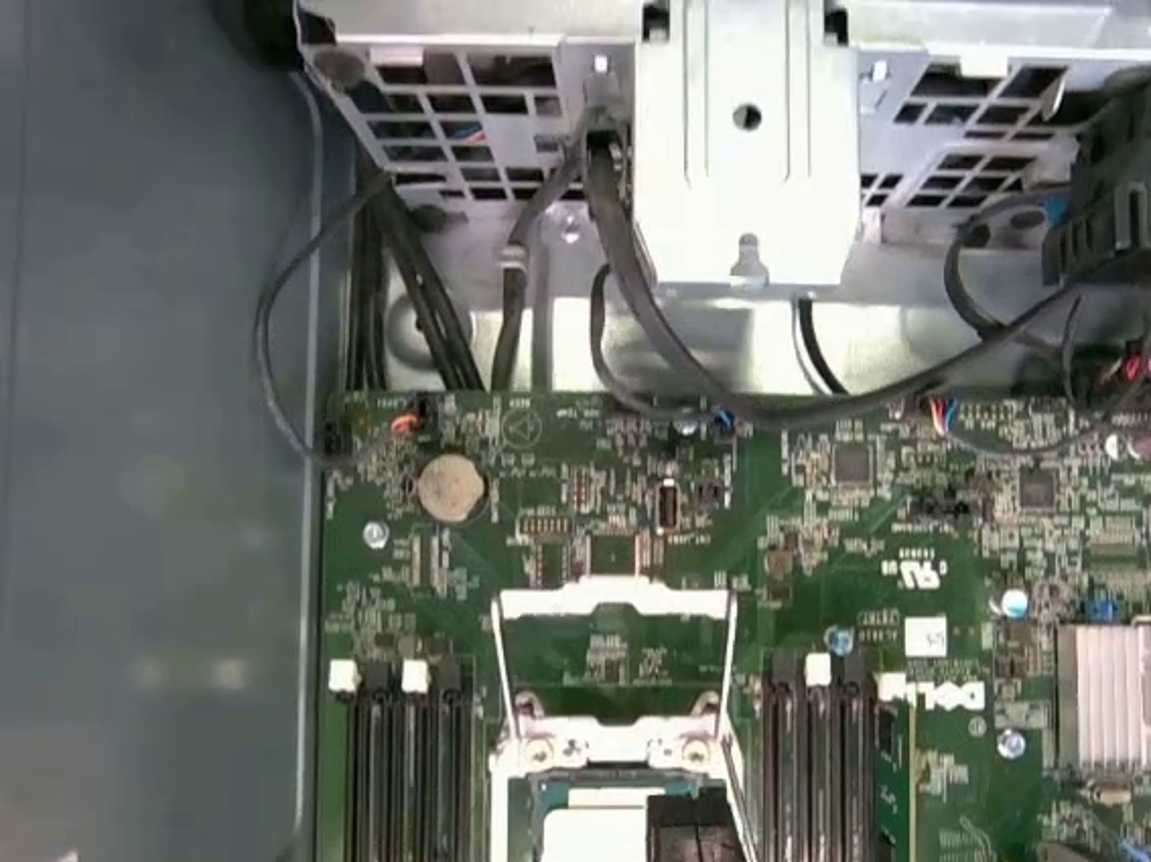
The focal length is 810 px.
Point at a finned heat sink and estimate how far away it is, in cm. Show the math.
Position in the image: (1137, 692)
Endpoints: (1137, 626), (1142, 770)
Size in the image = sqrt((1142 - 1137)^2 + (770 - 626)^2) = 144 px
True size ≈ 4.3 cm
Distance = focal length * true size / size in the image = 810 * 4.3 / 144 = 24.2 cm
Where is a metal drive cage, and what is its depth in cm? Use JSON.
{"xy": [741, 122], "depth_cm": 17.4}
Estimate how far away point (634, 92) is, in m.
0.171
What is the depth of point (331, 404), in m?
0.246
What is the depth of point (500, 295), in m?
0.268
